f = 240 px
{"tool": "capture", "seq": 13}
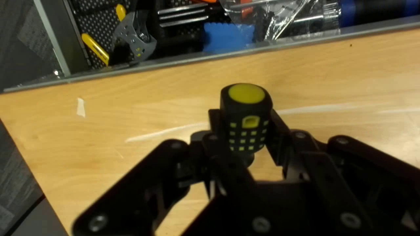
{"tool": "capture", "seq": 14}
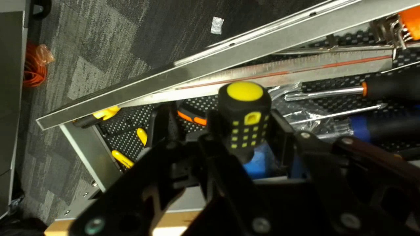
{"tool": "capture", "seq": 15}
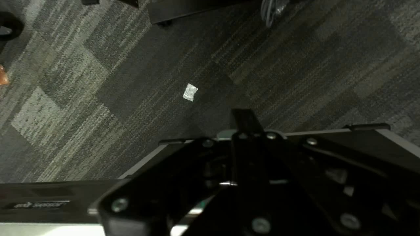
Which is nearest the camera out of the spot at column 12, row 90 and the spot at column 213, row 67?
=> the spot at column 213, row 67
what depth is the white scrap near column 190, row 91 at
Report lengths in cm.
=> 95.5 centimetres
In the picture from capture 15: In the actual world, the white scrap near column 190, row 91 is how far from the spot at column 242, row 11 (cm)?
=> 35.1 centimetres
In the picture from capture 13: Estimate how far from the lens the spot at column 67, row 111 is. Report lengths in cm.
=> 27.2 centimetres
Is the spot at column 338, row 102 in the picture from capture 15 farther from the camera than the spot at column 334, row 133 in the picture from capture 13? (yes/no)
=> yes
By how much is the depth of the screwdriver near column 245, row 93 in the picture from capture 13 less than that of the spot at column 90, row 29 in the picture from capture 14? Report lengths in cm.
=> 100.1 centimetres
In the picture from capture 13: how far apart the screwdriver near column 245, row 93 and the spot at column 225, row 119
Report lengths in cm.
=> 2.4 centimetres
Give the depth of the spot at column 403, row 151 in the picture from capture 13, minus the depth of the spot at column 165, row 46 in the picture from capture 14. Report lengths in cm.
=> -85.1 centimetres
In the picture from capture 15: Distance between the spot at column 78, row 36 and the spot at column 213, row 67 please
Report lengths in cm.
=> 61.1 centimetres
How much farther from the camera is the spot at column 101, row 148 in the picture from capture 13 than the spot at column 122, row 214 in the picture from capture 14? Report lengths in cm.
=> 20.6 centimetres
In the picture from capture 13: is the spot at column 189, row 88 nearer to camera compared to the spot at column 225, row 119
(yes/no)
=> no
